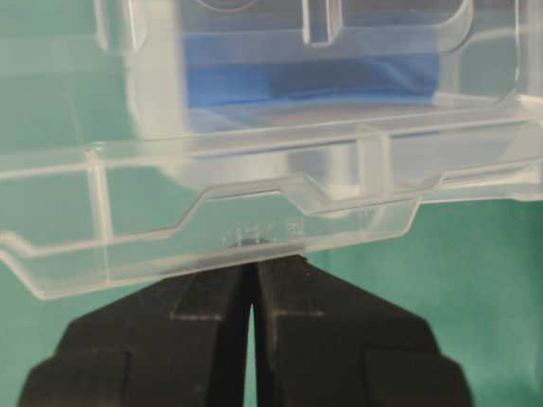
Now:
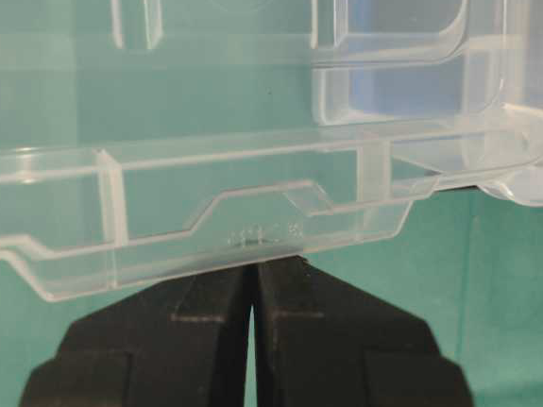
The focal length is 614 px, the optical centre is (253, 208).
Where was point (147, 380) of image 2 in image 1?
on the gripper
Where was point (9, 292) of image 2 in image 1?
out of view
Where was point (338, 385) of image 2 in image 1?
on the gripper
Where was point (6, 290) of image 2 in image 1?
out of view
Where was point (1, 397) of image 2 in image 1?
out of view
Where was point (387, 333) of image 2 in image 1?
on the gripper
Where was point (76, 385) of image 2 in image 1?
on the gripper
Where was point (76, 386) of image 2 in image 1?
on the gripper
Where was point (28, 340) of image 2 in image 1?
out of view
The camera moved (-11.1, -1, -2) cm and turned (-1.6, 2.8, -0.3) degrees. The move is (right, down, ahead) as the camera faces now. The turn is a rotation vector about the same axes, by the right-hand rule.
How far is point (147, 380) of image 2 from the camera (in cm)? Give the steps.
In image 1: it moves with the camera, so can't triangulate
Depth ≈ 7.5 cm
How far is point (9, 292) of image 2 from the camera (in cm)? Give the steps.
In image 1: out of view, so can't triangulate
Depth ≈ 32.7 cm
